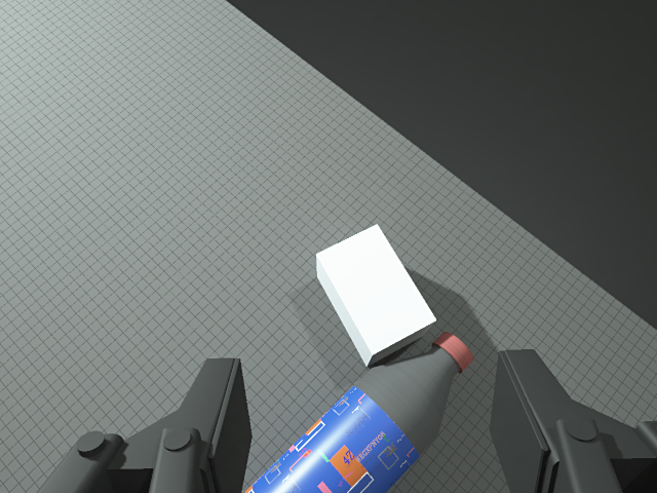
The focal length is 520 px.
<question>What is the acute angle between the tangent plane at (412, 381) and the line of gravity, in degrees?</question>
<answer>60°</answer>
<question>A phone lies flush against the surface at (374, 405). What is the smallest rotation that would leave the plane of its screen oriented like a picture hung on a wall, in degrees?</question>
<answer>66°</answer>
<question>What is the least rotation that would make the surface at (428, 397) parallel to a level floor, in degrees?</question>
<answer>33°</answer>
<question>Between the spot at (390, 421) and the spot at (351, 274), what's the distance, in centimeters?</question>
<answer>10.9cm</answer>
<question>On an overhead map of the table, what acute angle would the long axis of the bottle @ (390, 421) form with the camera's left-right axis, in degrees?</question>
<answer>43°</answer>
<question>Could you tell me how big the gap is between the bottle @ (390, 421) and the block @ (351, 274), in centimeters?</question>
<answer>0.6cm</answer>
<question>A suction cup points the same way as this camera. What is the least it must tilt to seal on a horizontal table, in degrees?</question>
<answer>22°</answer>
